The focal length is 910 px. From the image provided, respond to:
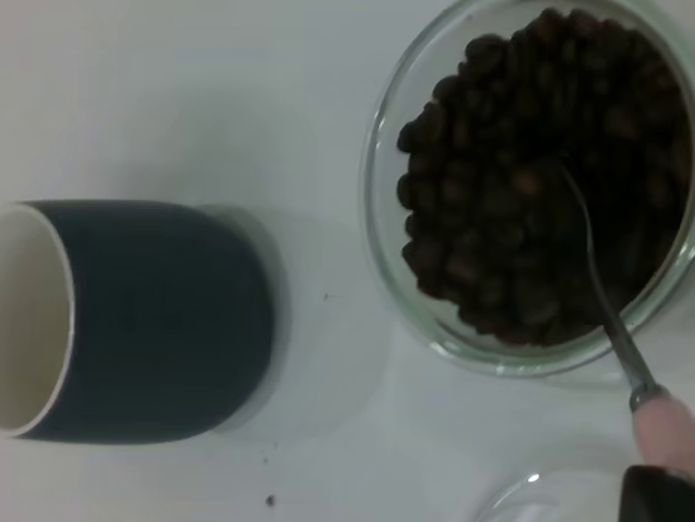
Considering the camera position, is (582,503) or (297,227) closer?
(582,503)

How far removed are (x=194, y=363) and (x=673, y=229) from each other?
7.25 inches

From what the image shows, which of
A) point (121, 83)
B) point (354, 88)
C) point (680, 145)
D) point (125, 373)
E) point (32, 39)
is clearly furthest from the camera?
point (32, 39)

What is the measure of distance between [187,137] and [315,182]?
0.081 meters

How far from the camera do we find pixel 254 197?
37.2 cm

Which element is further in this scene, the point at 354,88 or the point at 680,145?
the point at 354,88

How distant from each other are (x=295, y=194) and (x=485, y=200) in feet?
0.497

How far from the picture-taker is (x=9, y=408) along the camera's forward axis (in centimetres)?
31.6

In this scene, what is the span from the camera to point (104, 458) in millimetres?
428

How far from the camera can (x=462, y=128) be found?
0.724 feet

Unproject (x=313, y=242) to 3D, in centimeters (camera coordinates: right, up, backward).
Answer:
(-1.3, 0.7, -34.9)

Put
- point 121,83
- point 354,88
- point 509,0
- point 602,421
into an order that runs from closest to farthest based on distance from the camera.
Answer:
point 509,0 < point 602,421 < point 354,88 < point 121,83

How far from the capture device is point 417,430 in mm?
312

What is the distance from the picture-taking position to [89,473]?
1.426 ft

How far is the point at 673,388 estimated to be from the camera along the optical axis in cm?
25.7

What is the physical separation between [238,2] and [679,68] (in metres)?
0.236

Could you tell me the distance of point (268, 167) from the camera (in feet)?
1.206

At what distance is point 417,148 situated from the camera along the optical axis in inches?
8.93

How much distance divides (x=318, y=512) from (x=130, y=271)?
11.5 cm

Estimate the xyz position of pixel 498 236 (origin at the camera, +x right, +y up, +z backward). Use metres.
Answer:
(0.035, 0.006, -0.213)

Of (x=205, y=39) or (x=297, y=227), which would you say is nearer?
(x=297, y=227)

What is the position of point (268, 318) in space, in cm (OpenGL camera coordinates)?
(-3.1, -2.2, -35.4)
